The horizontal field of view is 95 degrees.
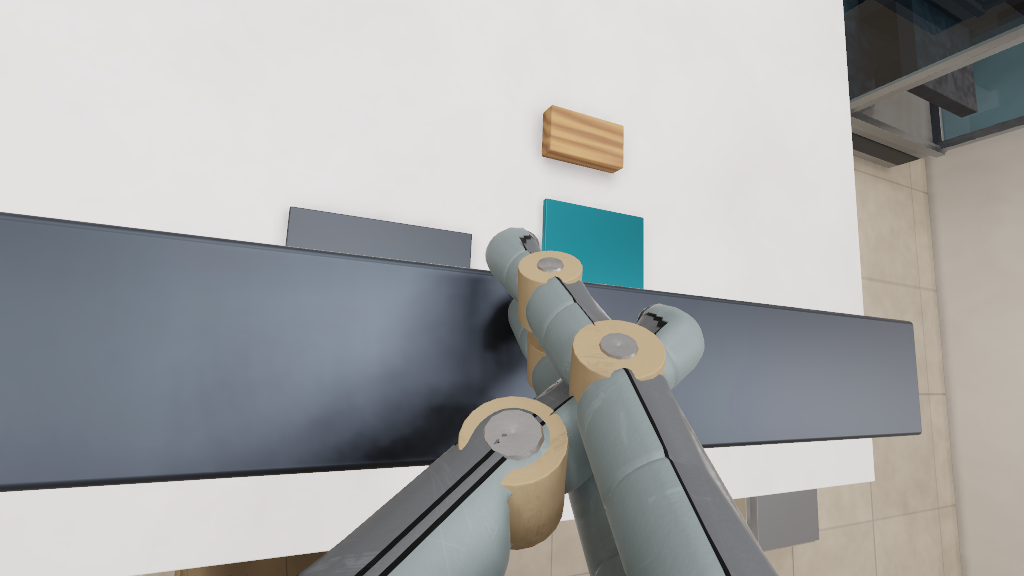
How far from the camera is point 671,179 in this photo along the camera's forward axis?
801 mm

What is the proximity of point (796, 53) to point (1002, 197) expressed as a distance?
2.58 meters

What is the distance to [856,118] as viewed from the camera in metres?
2.14

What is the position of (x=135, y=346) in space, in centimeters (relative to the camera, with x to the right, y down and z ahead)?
(-7.6, 1.2, 9.5)

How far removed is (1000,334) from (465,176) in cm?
328.4

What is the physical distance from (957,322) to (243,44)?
11.776ft

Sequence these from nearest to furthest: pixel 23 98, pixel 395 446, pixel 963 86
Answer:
pixel 395 446 < pixel 23 98 < pixel 963 86

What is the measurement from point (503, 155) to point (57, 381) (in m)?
0.62

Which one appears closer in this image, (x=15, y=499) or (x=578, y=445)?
(x=578, y=445)

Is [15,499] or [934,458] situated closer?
[15,499]

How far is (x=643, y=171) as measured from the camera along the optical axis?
2.546 ft

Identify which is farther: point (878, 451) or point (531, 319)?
point (878, 451)

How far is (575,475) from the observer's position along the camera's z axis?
0.07 meters

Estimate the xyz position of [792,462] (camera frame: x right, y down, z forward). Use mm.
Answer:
(508, 316, 849)

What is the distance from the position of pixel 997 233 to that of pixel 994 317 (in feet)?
1.50

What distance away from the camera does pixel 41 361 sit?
8.9 centimetres

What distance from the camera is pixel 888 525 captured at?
232.7cm

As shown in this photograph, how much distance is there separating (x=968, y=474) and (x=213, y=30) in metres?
3.73

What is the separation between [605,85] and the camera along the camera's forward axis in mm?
762

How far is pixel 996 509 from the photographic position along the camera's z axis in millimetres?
2454

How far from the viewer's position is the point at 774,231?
35.45 inches

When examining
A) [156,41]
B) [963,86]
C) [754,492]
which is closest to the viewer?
[156,41]

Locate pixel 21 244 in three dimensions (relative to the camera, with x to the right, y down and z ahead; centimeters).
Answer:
(-9.4, -0.8, 8.9)
